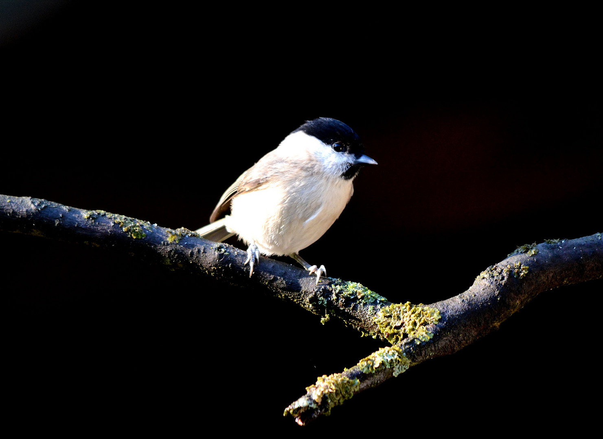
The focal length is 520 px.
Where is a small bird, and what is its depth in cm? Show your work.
Pixel: (292, 193)
Opposite edges: (218, 241), (357, 134)
Span in pixels = sqrt((357 - 218)^2 + (241 - 134)^2) = 175 px
Physical span ≈ 7.3 cm
Depth = focal length * physical span / span in pixels = 520 * 7.3 / 175 = 21.7 cm
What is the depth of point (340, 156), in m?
0.22
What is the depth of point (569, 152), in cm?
22.7
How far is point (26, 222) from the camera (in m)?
0.17
